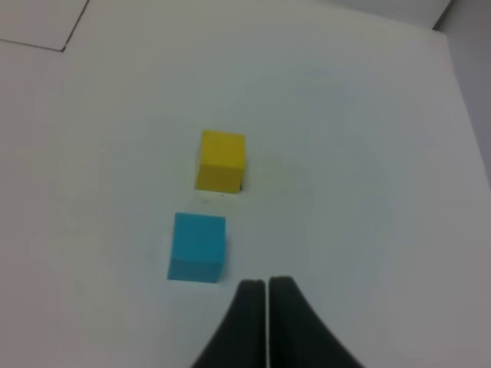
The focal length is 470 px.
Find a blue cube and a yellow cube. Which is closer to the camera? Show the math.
Blue cube: pixel (198, 243), depth: about 35.6 cm
Yellow cube: pixel (222, 155), depth: about 41.0 cm
Comparison: 35.6 < 41.0
Closer: blue cube
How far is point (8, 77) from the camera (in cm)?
46.2
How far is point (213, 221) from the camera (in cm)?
36.9
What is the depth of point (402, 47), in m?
0.656
